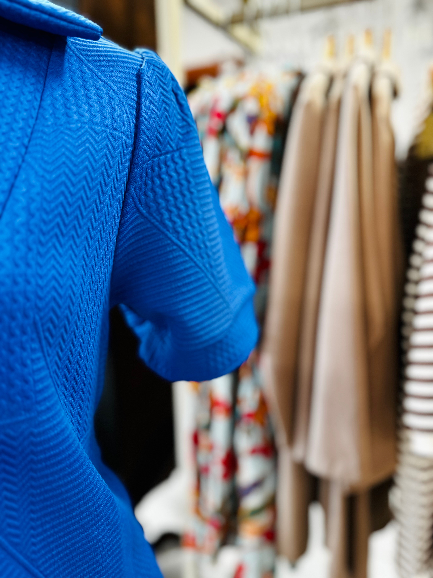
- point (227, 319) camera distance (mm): 409
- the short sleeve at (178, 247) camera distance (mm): 380
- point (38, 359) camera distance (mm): 305
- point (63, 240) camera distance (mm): 314
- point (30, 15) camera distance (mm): 307
